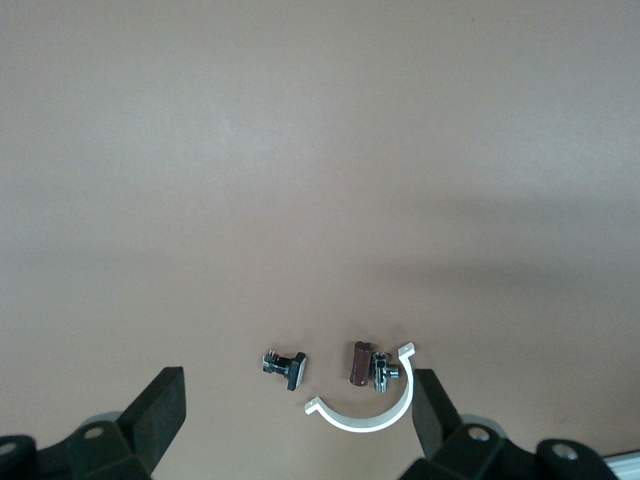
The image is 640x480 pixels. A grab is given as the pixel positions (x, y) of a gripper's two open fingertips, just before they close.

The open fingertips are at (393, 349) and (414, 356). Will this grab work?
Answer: Yes

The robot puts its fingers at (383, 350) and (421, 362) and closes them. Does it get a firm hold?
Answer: Yes

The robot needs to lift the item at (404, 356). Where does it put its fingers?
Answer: [[392, 347], [416, 356]]

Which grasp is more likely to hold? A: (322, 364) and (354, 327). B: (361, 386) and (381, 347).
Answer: B

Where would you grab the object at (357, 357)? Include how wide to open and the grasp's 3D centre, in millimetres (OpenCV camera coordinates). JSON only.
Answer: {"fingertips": [[348, 348], [392, 382]], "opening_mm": 88, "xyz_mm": [73, 187, 599]}

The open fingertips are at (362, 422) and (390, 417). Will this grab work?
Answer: No

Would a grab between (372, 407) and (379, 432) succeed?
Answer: Yes

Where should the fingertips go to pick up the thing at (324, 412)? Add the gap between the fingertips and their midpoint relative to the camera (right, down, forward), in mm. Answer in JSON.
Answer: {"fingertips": [[349, 409], [378, 434]], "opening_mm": 64, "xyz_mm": [66, 285, 620]}

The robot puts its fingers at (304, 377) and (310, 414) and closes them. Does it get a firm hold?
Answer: No

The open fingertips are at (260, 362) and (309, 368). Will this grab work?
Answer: Yes

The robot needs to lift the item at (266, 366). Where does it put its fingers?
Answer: [[285, 351], [285, 387]]

